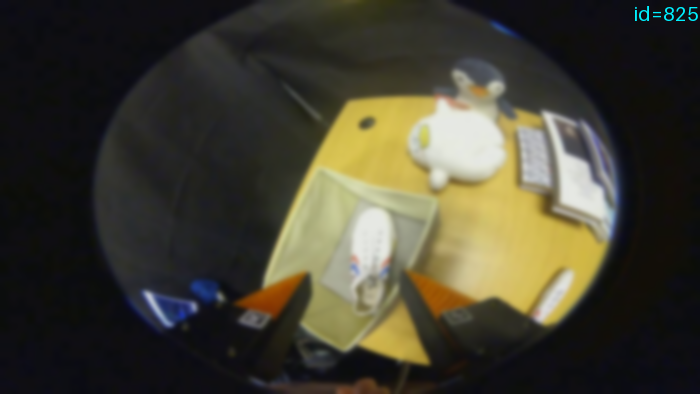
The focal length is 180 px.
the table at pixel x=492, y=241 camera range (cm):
26.0
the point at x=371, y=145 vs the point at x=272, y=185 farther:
point at x=272, y=185
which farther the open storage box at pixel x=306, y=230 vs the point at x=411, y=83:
point at x=411, y=83
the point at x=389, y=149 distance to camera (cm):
44.1
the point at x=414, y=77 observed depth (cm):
40.1
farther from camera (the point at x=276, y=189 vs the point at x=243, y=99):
point at x=276, y=189
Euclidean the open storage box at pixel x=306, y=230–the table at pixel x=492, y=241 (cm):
34.9
